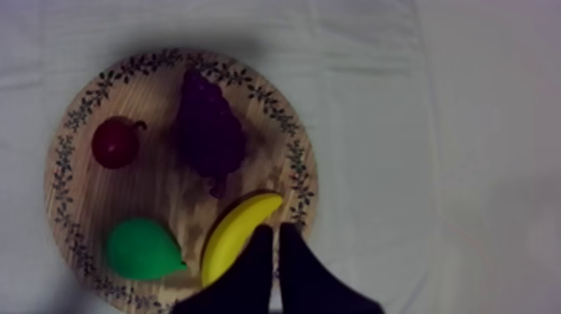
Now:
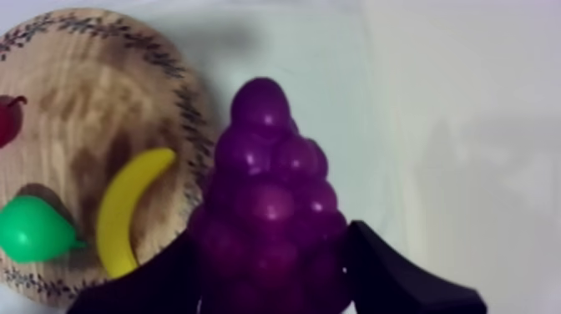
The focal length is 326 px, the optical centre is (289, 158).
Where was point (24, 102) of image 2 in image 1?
[144, 127]
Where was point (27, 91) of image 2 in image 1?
[148, 118]
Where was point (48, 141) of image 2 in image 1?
[165, 169]
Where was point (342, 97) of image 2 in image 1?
[410, 163]
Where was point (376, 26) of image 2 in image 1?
[442, 104]
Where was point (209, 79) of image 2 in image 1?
[314, 137]
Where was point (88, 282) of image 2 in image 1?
[180, 300]
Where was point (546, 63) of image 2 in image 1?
out of view
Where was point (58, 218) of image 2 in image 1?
[170, 241]
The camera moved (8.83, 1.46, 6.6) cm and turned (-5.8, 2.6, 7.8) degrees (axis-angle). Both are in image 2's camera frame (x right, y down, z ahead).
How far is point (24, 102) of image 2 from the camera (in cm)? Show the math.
Match in image 1: (144, 127)
Lens distortion: too large to triangulate
Estimated depth ≈ 23.4 cm
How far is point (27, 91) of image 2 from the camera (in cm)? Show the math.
Match in image 1: (148, 118)
Lens distortion: too large to triangulate
Estimated depth ≈ 23.5 cm
